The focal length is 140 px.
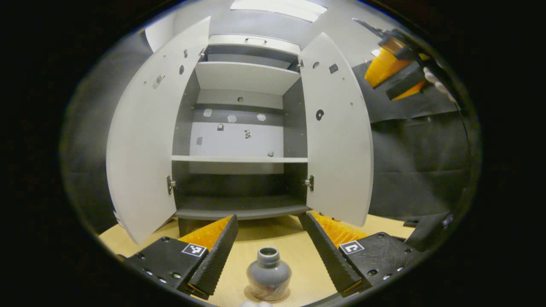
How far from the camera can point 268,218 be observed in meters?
0.617

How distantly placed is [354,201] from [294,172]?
335 mm

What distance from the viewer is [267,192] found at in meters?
0.693

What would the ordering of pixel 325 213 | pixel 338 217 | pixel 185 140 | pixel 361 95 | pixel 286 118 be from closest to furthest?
pixel 361 95
pixel 338 217
pixel 325 213
pixel 185 140
pixel 286 118

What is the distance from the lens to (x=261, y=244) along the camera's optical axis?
390mm

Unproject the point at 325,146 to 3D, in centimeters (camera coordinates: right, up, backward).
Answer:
(16.2, 3.0, -39.4)

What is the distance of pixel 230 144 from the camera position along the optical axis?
2.161ft

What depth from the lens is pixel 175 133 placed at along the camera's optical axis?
372mm

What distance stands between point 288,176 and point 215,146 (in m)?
0.400

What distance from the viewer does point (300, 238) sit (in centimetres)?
43.1

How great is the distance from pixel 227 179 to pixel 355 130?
57.5 cm

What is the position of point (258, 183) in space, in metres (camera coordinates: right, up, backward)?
(-0.073, -0.161, -0.676)

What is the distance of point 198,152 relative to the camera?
0.605 m

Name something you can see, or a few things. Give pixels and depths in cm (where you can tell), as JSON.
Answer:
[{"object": "light wooden tabletop", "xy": [260, 238], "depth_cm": 43.1}, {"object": "black cloth wall", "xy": [417, 162]}, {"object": "thin round tan coaster", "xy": [249, 293]}, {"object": "tall white-and-grey cabinet", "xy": [243, 128], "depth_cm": 68.4}, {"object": "small grey round-bellied bottle", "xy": [268, 275]}]

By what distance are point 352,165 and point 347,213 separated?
0.483ft

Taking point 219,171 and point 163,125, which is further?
point 219,171

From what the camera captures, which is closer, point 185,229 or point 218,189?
point 185,229

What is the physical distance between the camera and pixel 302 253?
1.087 ft
